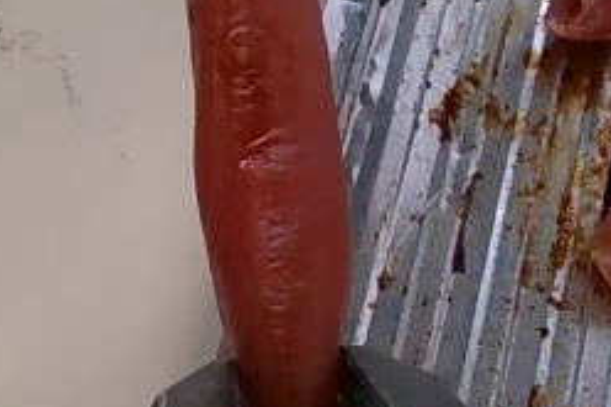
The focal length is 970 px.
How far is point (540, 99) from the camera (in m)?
0.187
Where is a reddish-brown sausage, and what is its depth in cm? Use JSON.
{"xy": [267, 139], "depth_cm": 9.3}
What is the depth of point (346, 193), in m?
0.097
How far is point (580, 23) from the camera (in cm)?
17.9
